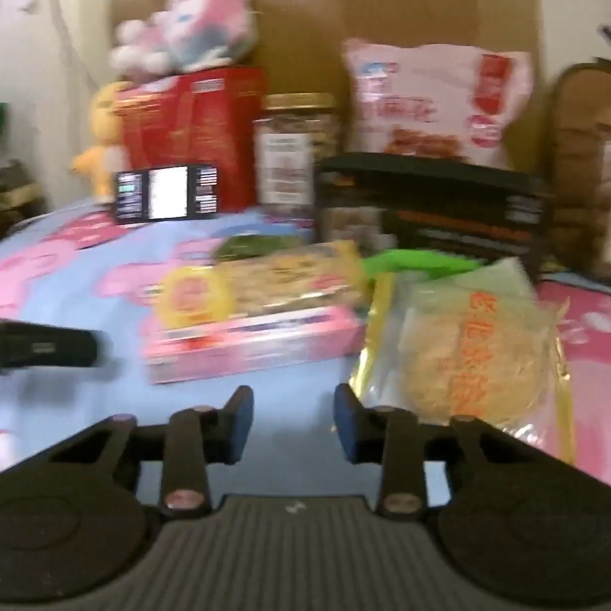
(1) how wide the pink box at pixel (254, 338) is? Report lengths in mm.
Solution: Probably around 30 millimeters.
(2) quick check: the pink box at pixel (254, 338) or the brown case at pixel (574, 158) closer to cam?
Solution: The pink box, by the look of it.
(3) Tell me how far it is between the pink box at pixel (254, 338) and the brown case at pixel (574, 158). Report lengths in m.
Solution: roughly 0.445 meters
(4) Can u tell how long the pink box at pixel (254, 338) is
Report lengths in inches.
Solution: My estimate is 4.7 inches.
